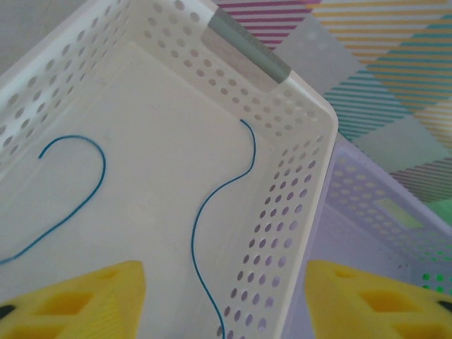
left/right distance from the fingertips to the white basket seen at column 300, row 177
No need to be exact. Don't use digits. right seven centimetres
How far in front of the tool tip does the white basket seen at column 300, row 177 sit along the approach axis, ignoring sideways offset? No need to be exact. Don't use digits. fifteen centimetres
